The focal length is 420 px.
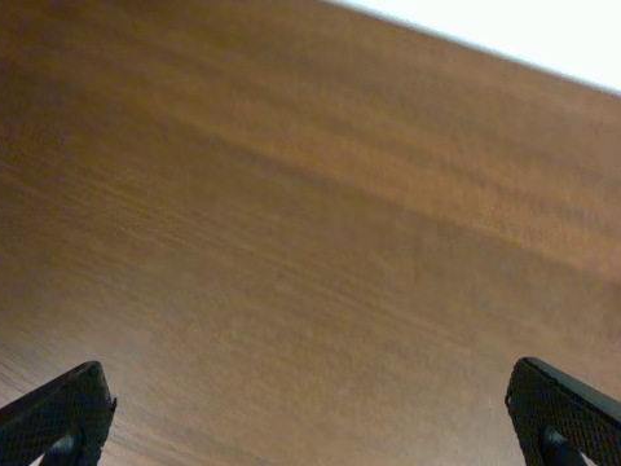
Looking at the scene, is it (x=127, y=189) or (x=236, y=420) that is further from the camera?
(x=127, y=189)

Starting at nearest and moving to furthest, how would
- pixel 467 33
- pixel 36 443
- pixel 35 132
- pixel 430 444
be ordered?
pixel 36 443
pixel 430 444
pixel 467 33
pixel 35 132

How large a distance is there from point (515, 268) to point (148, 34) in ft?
1.26

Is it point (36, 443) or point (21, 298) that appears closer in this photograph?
point (36, 443)

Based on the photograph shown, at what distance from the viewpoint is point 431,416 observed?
0.33m

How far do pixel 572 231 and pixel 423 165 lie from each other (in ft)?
0.43

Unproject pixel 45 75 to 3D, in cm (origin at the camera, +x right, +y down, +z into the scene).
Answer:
(-24.5, -14.6, 38.8)

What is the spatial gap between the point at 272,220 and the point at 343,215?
6.0cm

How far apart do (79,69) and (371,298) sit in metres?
0.34

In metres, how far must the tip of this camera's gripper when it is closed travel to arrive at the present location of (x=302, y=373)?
0.26

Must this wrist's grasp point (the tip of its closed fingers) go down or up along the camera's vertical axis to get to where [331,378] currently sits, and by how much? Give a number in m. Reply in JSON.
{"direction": "down", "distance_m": 0.083}

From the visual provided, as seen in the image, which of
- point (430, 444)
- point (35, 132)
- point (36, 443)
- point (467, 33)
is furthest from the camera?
point (35, 132)

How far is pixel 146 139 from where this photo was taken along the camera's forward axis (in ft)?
1.22

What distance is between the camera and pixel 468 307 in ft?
1.11

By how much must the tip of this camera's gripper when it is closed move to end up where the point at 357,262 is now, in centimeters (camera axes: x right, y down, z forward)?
(3.9, -1.0, 25.3)

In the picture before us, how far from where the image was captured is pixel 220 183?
36.3cm

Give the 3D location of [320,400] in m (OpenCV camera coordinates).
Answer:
(0.008, 0.135, 0.337)

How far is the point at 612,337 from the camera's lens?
32.6cm

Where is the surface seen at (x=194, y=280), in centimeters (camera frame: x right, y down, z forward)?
(-9.8, 4.0, 35.5)

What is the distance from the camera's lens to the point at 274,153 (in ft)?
1.19

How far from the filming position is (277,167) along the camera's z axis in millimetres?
361

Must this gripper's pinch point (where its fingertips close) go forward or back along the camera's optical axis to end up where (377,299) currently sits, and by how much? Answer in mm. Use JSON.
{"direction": "forward", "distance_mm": 248}

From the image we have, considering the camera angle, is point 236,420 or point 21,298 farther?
point 21,298

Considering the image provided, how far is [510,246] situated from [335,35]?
0.23m

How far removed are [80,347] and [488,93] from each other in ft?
1.34

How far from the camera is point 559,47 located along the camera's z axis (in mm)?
330

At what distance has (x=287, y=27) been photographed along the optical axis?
1.234 ft
